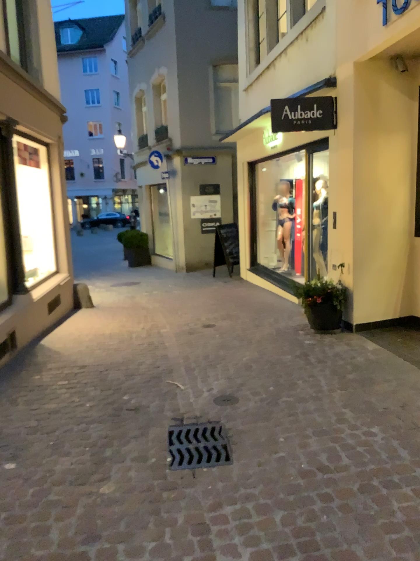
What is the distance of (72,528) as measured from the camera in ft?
6.90

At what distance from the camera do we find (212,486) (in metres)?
2.43

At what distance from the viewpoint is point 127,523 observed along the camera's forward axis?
2127 millimetres

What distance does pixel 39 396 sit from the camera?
3707 mm

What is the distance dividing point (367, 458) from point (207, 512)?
0.96 metres

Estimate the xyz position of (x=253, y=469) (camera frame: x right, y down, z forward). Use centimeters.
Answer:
(25, 107, 258)

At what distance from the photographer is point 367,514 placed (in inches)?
83.0

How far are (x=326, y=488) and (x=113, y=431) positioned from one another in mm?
1421

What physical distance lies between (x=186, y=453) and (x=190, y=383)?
116 cm

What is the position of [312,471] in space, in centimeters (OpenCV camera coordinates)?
(55, 105, 250)

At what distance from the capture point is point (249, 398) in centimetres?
356

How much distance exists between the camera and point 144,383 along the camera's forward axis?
3.98 metres

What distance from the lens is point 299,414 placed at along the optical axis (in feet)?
10.6

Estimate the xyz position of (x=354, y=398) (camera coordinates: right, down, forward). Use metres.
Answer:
(1.05, 0.90, 3.39)

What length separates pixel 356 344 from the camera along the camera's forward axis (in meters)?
4.70

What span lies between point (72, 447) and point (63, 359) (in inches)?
75.9
